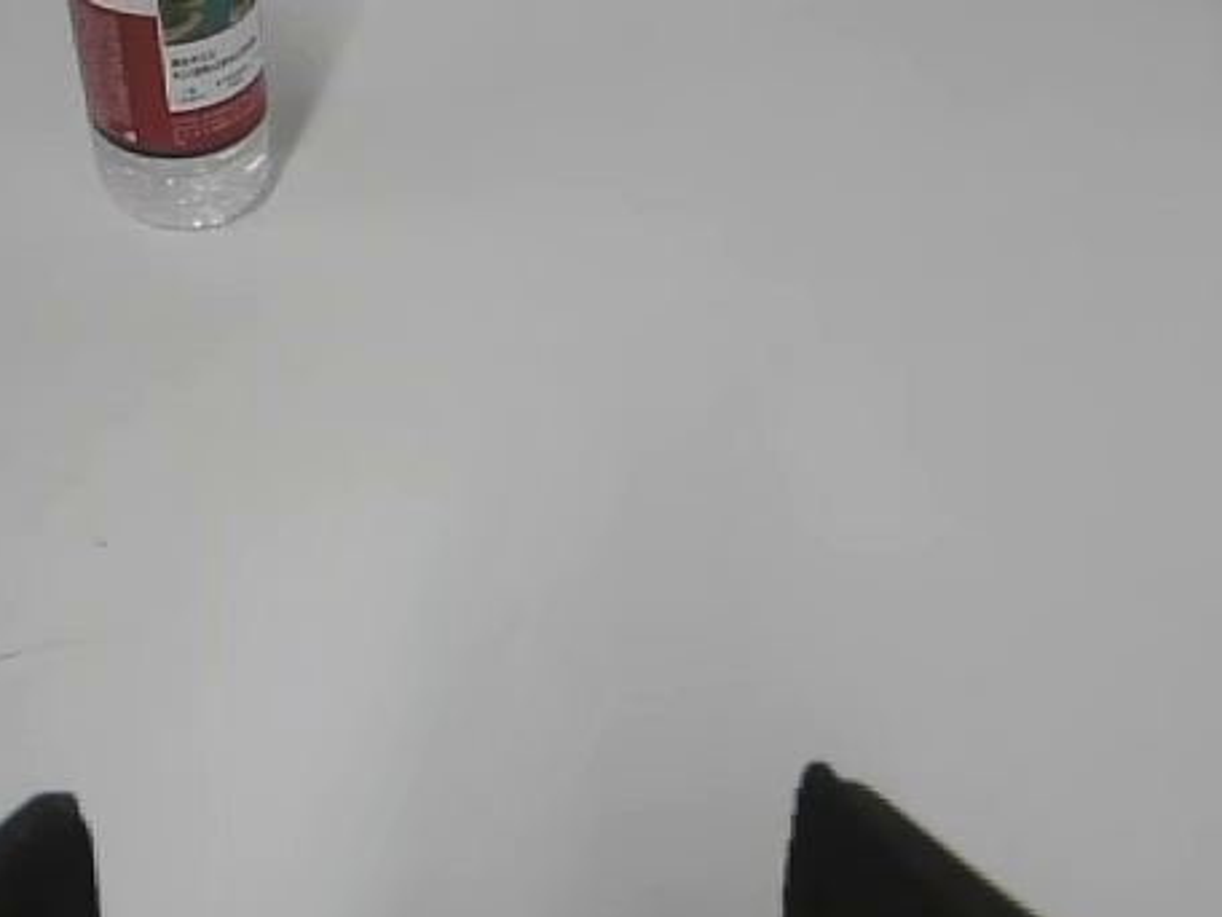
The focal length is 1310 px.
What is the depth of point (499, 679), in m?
0.386
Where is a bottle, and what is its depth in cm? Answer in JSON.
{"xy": [172, 68], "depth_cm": 42.9}
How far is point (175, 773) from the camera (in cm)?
36.1
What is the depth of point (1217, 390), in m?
0.475
